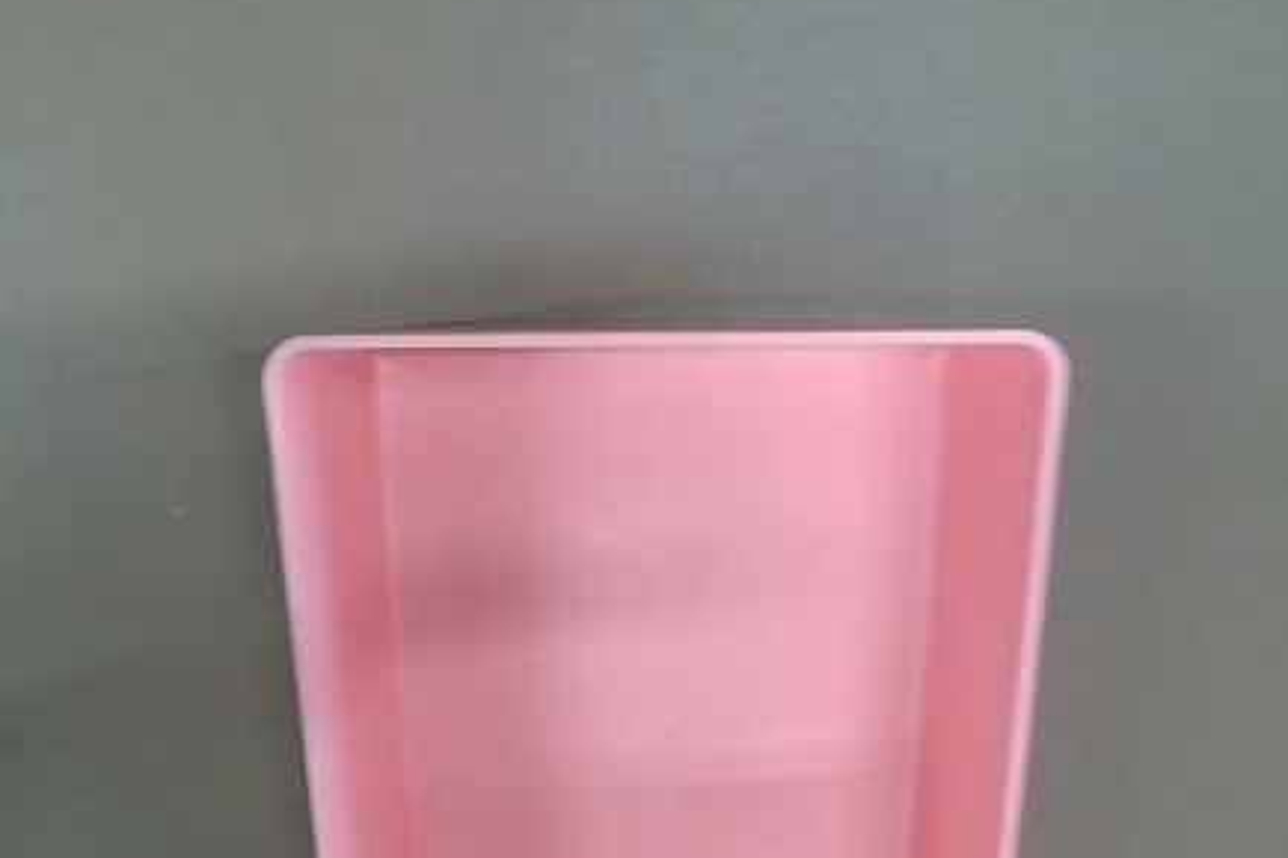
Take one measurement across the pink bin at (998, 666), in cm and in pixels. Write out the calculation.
Physical size ≈ 24.2 cm
Opposite edges: (307, 755), (1025, 755)
Size in pixels = 1025 − 307 = 718 px
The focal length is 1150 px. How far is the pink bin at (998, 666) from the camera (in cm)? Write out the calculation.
Distance from the camera = focal length × physical size / size in pixels = 1150 × 24.2 / 718 = 38.8 cm
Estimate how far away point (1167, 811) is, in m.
0.504
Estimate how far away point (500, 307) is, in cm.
43.2
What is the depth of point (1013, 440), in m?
0.372
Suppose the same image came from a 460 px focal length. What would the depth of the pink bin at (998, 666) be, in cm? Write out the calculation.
Distance from the camera = focal length × physical size / size in pixels = 460 × 24.2 / 718 = 15.5 cm
